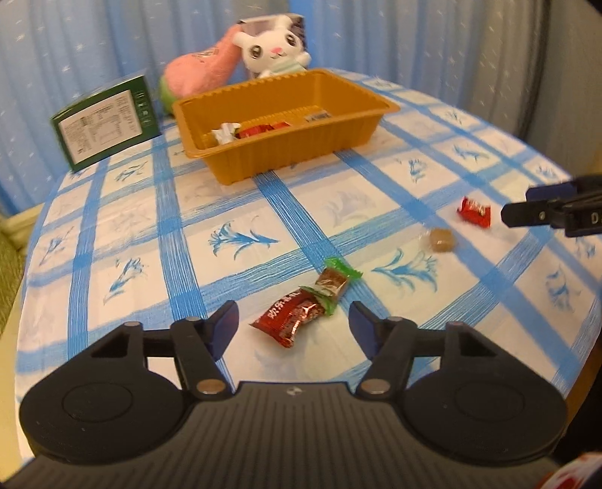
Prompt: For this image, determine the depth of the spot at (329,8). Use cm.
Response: It's about 65.3 centimetres away.

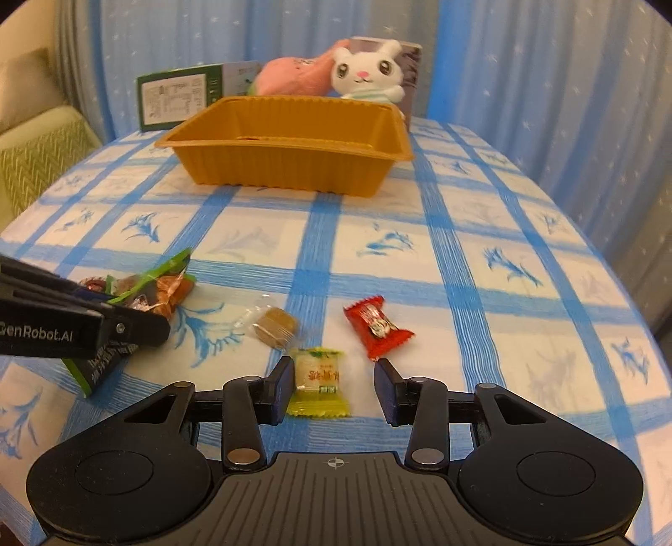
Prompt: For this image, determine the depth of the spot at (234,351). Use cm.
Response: It's about 17.9 centimetres away.

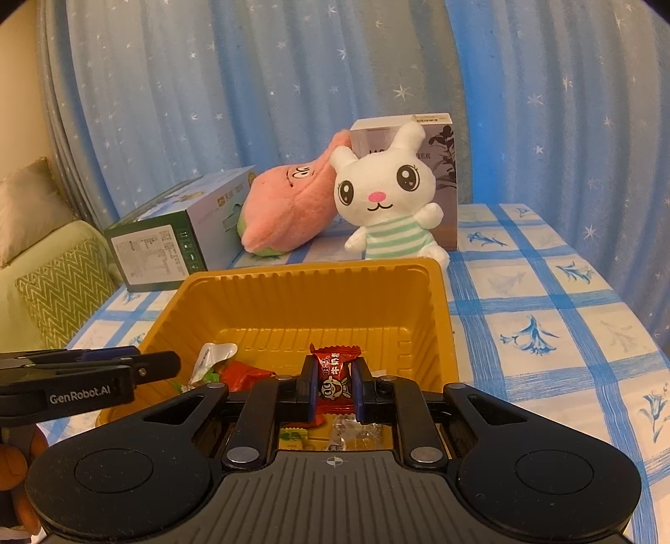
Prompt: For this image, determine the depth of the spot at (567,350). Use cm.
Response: It's about 24.2 centimetres away.

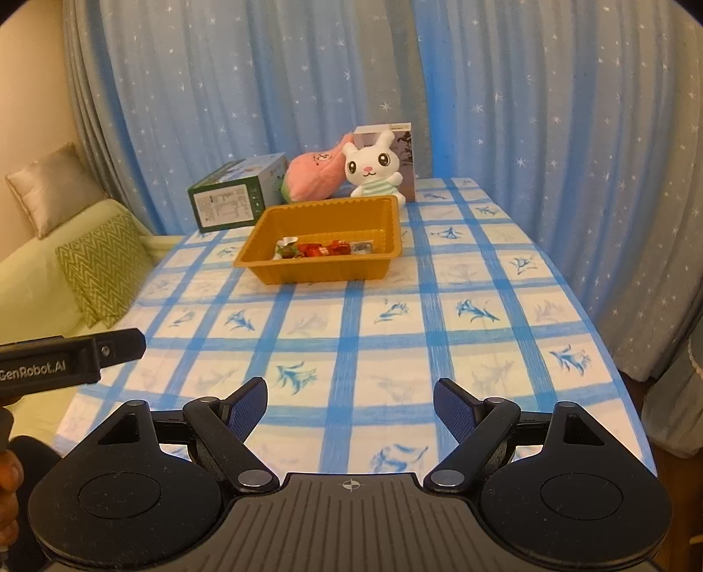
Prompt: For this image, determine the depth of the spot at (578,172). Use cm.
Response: It's about 74.9 centimetres away.

